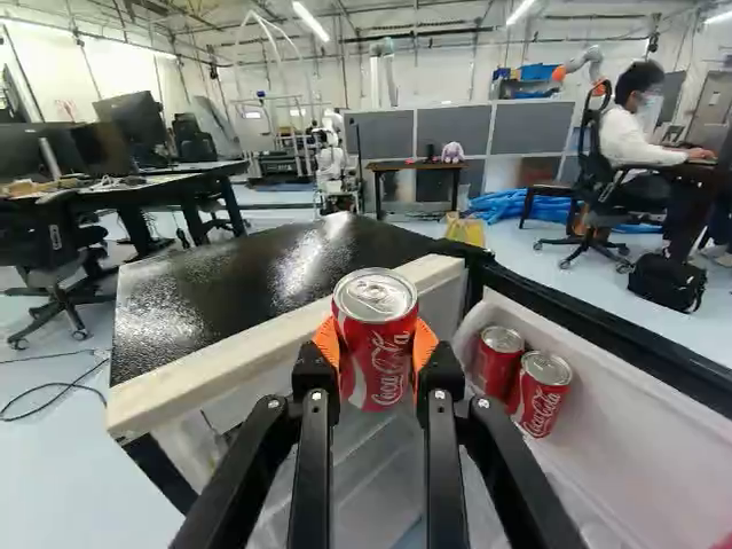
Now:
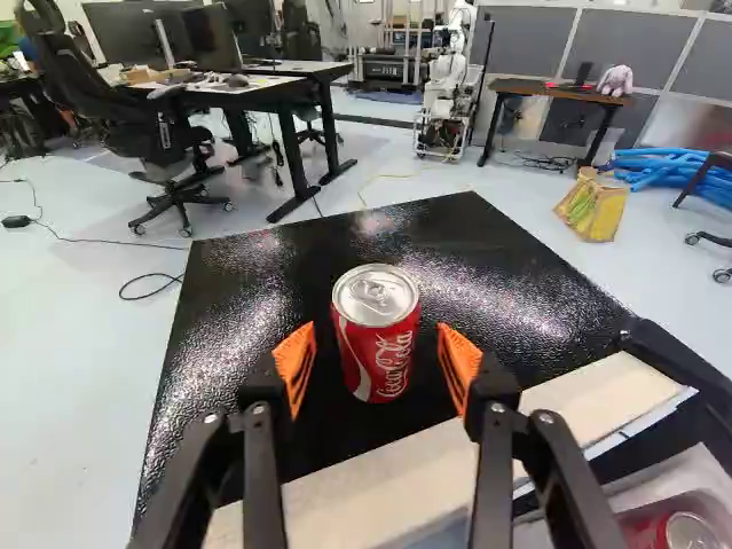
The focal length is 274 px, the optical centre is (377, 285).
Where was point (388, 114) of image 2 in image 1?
[289, 199]
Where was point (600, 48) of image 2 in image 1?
[436, 133]
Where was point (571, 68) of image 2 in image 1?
[421, 149]
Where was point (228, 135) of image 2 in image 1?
[124, 236]
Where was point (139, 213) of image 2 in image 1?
[19, 328]
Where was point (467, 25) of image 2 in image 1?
[339, 128]
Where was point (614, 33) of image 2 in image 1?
[442, 123]
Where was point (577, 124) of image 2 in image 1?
[437, 185]
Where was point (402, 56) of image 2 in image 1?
[293, 155]
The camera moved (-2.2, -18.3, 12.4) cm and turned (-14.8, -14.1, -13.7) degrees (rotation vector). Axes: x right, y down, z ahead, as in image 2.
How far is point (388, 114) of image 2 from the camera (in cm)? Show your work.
Match in image 1: (289, 199)
Lens distortion: small
Without the rotation = (289, 199) rotated by (14.8, 14.1, 13.7) degrees = (386, 105)
Disparity in y = 105 - 114 = -9 px, too small to triangulate
Depth by eye ~ 406.8 cm
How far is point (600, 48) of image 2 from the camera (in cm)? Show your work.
Match in image 1: (436, 133)
Lens distortion: too large to triangulate
Depth by eye ~ 228.2 cm
